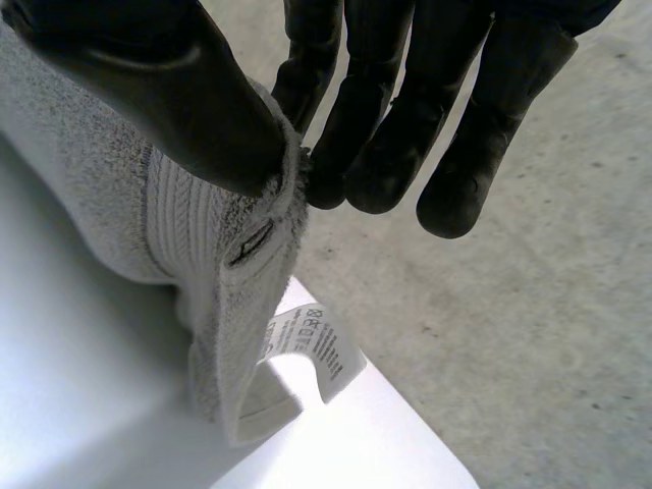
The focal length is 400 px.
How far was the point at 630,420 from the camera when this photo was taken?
1.797 ft

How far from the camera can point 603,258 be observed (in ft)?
1.806

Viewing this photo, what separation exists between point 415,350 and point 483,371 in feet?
0.346

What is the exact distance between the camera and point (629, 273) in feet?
1.775

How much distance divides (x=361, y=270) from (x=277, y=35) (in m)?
0.436

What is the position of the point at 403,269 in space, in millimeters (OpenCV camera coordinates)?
(131, 45, 646)

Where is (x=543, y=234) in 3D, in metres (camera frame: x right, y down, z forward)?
(0.319, -0.009, 0.575)

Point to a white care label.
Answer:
(311, 342)

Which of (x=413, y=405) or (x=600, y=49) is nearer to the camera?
(x=600, y=49)

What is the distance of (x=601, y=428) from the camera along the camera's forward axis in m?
0.560

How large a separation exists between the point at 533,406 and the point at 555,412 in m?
0.030

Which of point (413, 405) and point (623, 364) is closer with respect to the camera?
point (623, 364)

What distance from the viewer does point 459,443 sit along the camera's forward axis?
628 mm

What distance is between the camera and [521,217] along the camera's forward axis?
0.584 metres

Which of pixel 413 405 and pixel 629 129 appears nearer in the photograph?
pixel 629 129

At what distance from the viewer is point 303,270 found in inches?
27.77

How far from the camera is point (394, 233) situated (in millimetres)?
649

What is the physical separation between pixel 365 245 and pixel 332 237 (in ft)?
0.189
